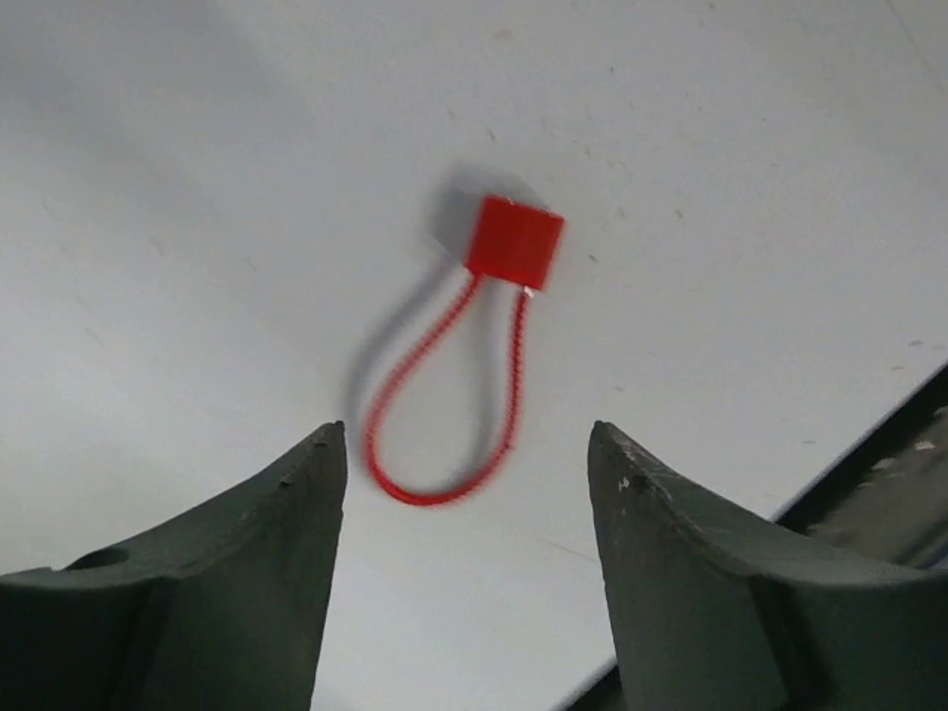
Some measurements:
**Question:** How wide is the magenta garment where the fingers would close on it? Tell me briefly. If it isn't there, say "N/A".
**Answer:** N/A

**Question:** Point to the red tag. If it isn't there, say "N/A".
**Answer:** (516, 242)

